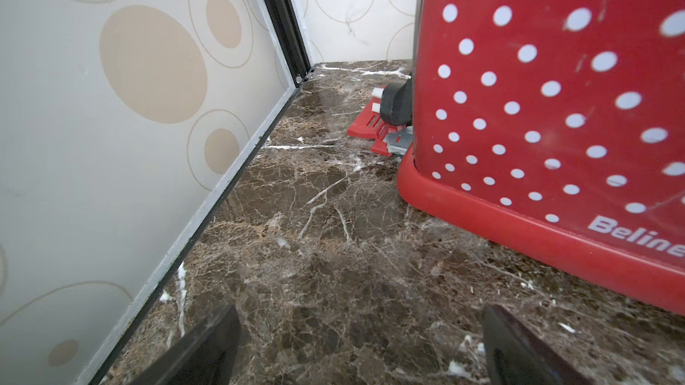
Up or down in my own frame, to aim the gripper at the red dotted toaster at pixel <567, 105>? It's up.
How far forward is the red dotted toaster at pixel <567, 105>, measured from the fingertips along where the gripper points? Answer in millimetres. That'd be 42 millimetres.
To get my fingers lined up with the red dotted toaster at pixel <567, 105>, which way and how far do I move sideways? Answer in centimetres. 8.6 centimetres to the right, approximately.
